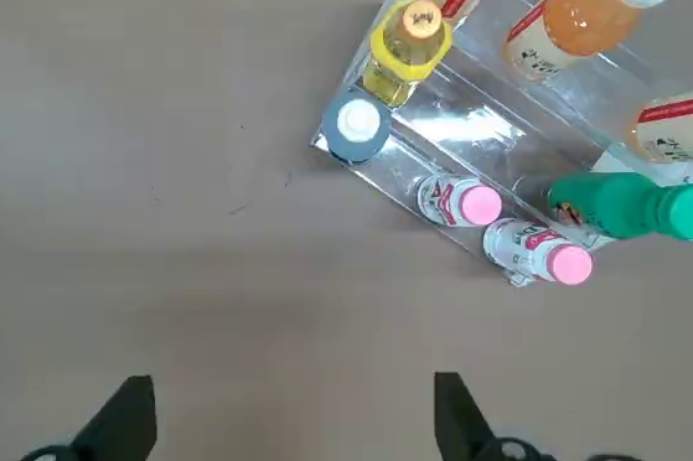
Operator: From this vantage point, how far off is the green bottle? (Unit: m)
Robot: 0.432
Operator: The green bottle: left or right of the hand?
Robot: right
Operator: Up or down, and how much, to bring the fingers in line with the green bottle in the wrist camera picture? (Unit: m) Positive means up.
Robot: 0.025
